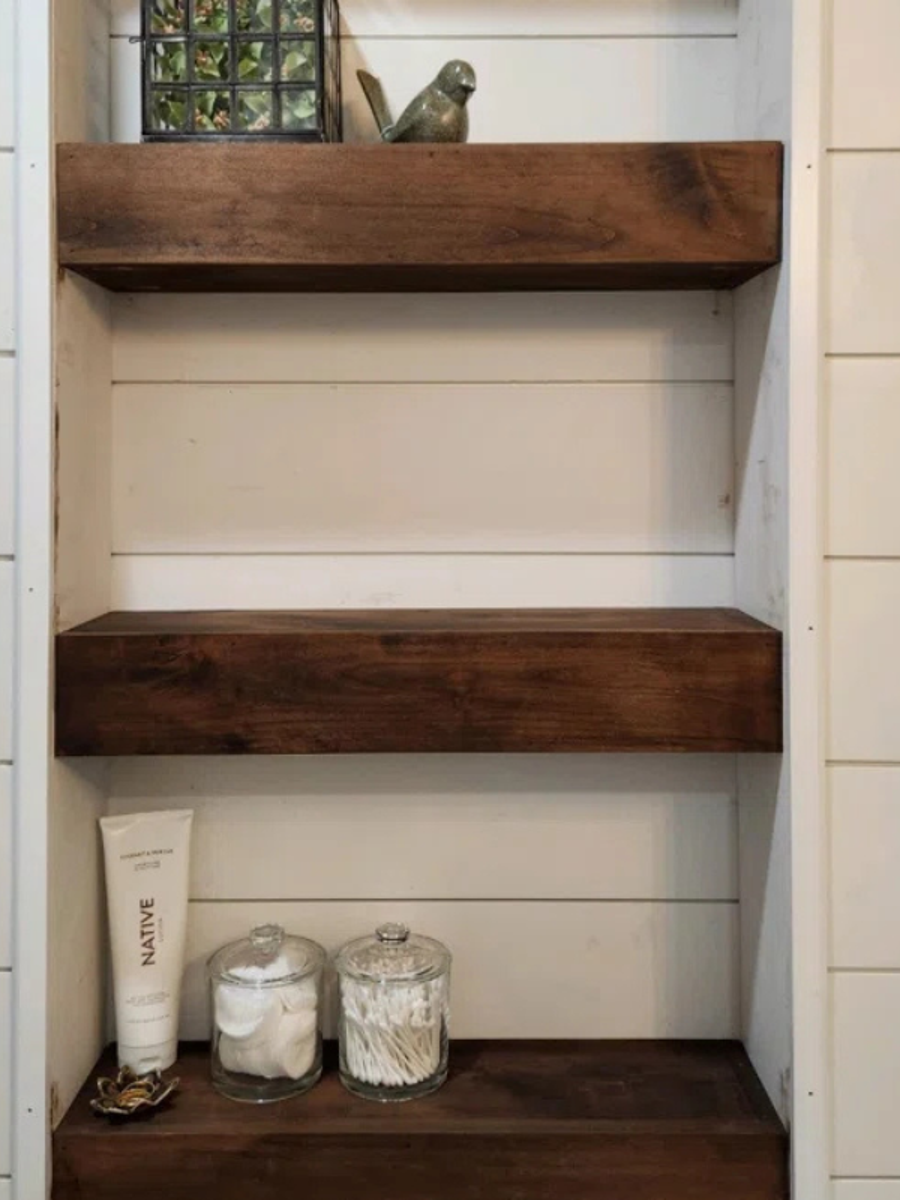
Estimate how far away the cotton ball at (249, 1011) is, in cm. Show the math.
Edge pixels: (214, 1001), (277, 1001)
True size ≈ 5.1 cm
Size in pixels = 277 − 214 = 63 px
Focal length ≈ 1140 px
Depth = focal length × true size ÷ size in pixels = 1140 × 5.1 ÷ 63 = 92.3 cm
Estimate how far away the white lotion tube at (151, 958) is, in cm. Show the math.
Edge pixels: (145, 812), (145, 1073)
True size ≈ 21.6 cm
Size in pixels = 1073 − 812 = 261 px
Depth = focal length × true size ÷ size in pixels = 1140 × 21.6 ÷ 261 = 94.3 cm
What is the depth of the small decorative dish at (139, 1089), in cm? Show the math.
Edge pixels: (96, 1079), (176, 1090)
True size ≈ 6.4 cm
Size in pixels = √((176 − 96)² + (1090 − 1079)²) = 81 px
Depth = focal length × true size ÷ size in pixels = 1140 × 6.4 ÷ 81 = 90.1 cm
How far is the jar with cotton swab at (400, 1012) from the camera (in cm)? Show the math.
Edge pixels: (392, 923), (392, 1100)
True size ≈ 14.4 cm
Size in pixels = 1100 − 923 = 177 px
Depth = focal length × true size ÷ size in pixels = 1140 × 14.4 ÷ 177 = 92.7 cm
